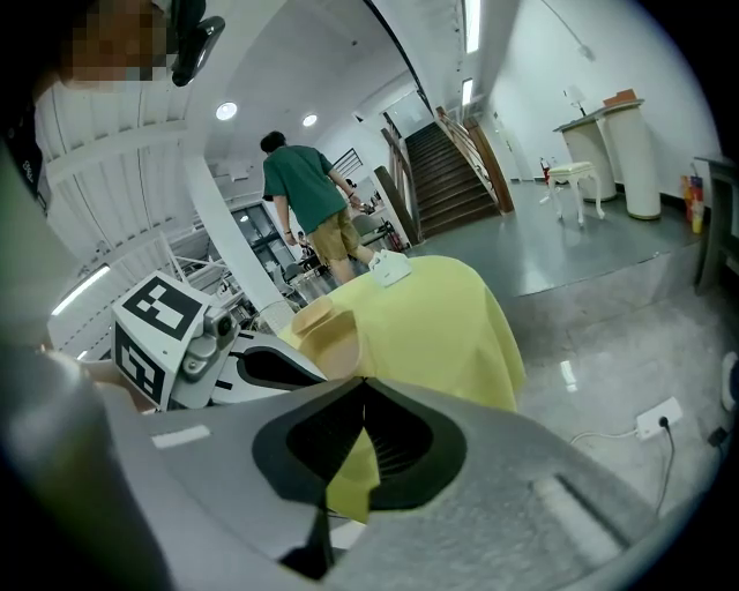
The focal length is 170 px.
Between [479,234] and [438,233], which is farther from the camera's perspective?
[438,233]

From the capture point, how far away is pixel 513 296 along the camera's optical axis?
0.741m

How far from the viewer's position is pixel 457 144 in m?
2.737

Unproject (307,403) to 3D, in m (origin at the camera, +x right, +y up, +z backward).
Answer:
(-0.027, -0.050, -0.069)

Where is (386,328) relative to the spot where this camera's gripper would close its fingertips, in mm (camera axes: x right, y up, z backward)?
(37, -5, -174)

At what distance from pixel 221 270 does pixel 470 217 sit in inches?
135.76

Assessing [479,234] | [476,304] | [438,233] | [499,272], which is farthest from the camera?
[438,233]

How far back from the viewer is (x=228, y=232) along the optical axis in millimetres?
1437

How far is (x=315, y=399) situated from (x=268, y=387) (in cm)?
8.6

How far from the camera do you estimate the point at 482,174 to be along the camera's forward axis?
225.0 centimetres

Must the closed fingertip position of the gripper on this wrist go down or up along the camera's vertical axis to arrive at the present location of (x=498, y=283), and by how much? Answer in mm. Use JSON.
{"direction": "up", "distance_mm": 109}

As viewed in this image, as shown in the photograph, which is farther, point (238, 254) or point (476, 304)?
point (238, 254)

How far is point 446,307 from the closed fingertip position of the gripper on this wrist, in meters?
0.182

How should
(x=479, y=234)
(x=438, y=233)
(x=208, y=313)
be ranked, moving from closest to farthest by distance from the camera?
(x=208, y=313)
(x=479, y=234)
(x=438, y=233)

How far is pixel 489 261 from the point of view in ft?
3.750

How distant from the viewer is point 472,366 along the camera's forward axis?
0.527 feet

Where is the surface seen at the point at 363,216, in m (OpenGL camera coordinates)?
(-0.064, 0.987, -2.141)

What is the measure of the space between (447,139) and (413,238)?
3.178 meters

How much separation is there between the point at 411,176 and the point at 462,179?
136.4 centimetres

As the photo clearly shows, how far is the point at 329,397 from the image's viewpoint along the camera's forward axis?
3.01 inches

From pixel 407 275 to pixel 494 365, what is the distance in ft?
0.940

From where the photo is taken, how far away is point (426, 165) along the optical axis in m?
3.279

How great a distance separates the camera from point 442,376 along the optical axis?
159 millimetres

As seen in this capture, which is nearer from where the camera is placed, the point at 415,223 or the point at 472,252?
the point at 472,252

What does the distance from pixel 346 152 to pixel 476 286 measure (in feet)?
24.675

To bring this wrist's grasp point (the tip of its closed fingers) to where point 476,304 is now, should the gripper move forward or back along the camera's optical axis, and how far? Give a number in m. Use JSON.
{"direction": "forward", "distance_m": 0.107}

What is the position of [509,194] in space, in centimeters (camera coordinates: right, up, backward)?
(175.0, 121.7, -163.4)
